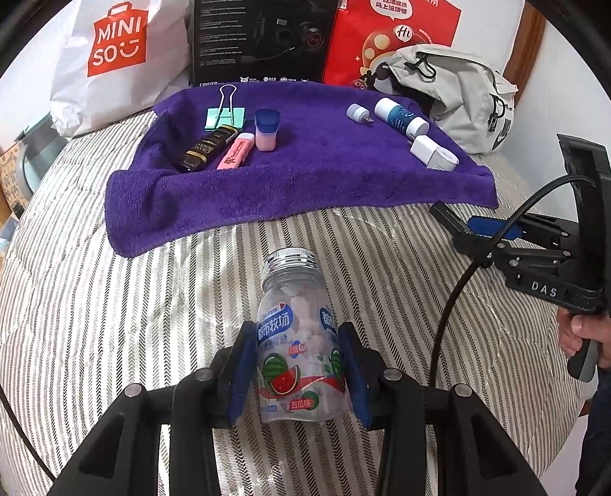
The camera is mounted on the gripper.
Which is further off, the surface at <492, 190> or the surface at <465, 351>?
The surface at <492, 190>

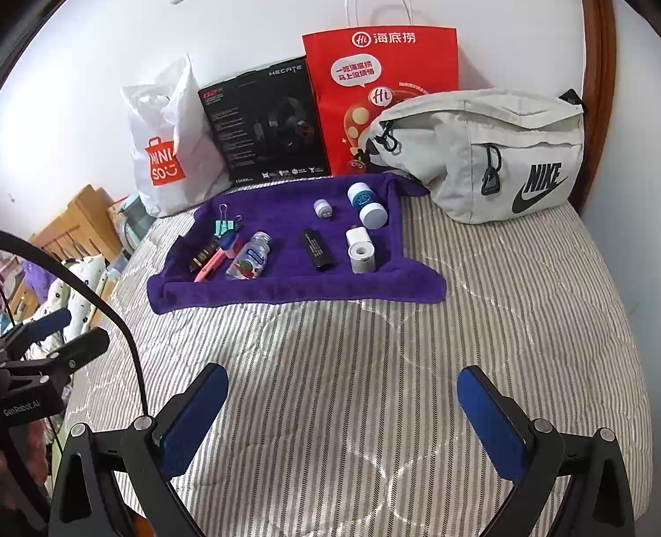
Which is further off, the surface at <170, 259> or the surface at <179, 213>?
The surface at <179, 213>

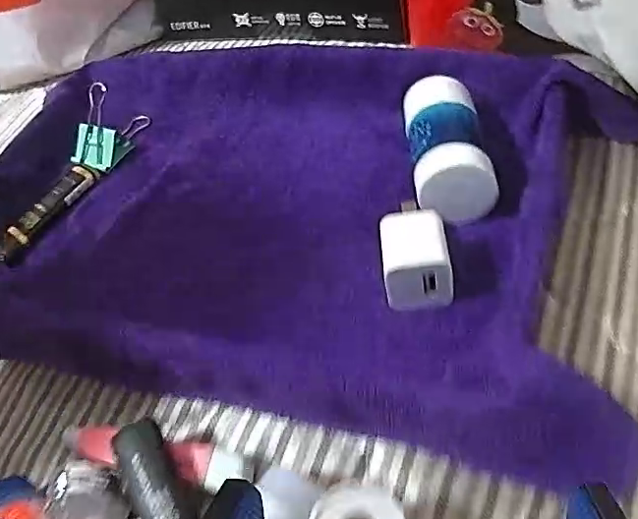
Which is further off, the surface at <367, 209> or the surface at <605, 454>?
The surface at <367, 209>

